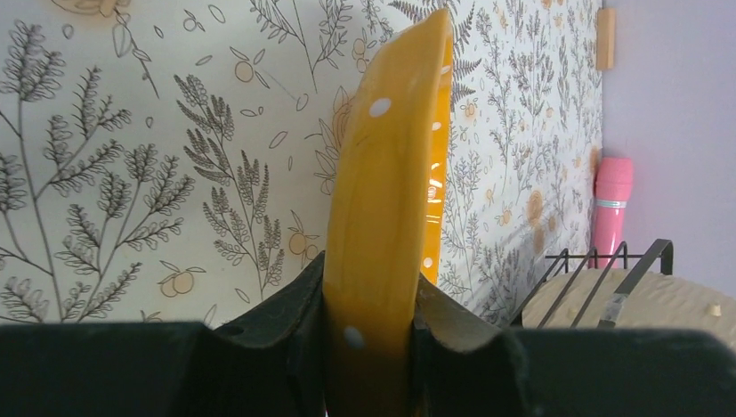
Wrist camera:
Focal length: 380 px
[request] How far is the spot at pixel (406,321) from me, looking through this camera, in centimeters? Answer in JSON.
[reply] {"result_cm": 8.8}
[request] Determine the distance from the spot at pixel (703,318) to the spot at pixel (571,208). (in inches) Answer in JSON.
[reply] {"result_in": 8.8}
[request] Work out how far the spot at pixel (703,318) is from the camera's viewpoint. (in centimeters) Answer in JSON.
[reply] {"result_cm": 28.7}
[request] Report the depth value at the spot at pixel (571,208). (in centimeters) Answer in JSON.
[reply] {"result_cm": 49.4}
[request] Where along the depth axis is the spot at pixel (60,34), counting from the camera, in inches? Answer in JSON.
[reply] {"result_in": 5.2}
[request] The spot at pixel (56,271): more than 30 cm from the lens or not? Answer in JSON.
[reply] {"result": false}
